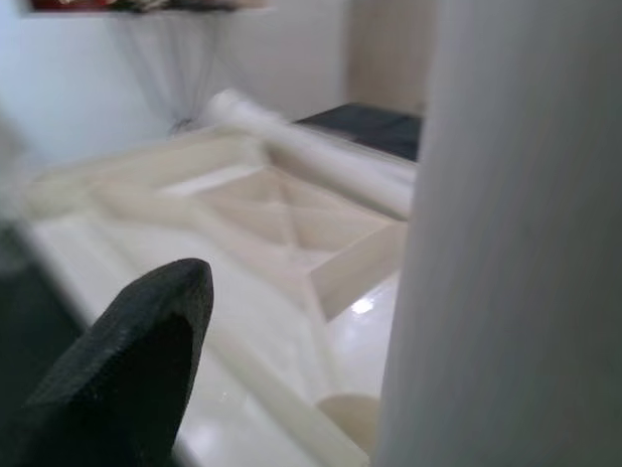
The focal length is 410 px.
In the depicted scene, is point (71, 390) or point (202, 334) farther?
point (202, 334)

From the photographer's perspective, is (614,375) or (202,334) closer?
(614,375)

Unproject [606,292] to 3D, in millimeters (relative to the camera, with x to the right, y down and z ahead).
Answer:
(34, 7, 47)

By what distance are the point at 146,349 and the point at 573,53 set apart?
0.083 m

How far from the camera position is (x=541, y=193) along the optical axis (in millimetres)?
68

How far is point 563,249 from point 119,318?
0.220 feet

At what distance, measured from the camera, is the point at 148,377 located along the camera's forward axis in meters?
0.068

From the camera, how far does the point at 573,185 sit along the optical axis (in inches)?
2.58

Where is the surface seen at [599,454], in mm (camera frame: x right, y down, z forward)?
(35, 27, 50)

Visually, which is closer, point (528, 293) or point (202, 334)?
point (528, 293)

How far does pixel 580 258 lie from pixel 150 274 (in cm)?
7.9

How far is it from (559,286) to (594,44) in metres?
0.039

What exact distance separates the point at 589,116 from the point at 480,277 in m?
0.032

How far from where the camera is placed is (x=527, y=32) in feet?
0.220

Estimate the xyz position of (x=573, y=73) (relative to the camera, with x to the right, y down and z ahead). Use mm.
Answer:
(41, -25, 64)

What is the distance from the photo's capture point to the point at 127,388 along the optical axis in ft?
0.210

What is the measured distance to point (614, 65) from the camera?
0.200ft

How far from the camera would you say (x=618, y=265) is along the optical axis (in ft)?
0.213

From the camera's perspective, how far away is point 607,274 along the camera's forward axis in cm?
5.7

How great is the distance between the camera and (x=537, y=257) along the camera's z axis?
50mm

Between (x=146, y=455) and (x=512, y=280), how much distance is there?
0.062 meters
